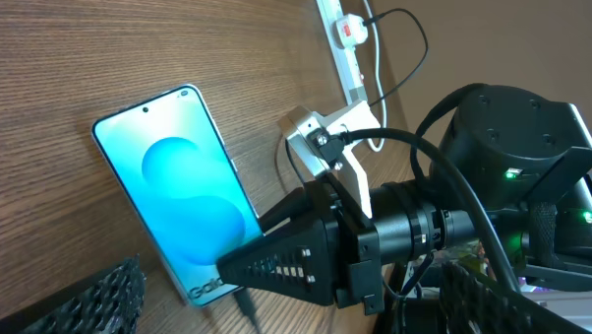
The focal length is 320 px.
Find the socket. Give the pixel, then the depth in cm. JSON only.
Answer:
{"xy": [328, 5], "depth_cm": 53.2}

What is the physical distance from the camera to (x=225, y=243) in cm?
21.7

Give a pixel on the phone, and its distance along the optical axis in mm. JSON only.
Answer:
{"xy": [174, 198], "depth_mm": 199}

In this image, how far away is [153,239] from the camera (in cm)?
20.4

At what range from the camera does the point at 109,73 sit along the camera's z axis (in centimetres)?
21.4

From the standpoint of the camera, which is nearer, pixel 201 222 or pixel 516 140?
pixel 516 140

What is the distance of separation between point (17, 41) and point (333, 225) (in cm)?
20.8

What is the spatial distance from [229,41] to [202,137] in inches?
6.70

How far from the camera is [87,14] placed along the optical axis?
208 mm

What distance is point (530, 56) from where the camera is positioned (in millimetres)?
716

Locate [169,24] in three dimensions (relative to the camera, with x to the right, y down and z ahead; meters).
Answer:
(-0.105, -0.119, 0.264)

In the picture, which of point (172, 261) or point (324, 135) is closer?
point (324, 135)

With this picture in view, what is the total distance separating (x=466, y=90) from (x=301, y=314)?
271 millimetres

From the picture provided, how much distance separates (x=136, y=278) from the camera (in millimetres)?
93

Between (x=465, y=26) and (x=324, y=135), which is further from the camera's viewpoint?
(x=465, y=26)

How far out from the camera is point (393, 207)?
220 millimetres

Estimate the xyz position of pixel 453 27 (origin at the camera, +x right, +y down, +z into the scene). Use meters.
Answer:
(0.381, -0.338, 0.759)

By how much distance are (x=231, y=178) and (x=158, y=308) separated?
0.100m

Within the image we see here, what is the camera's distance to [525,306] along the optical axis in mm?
67
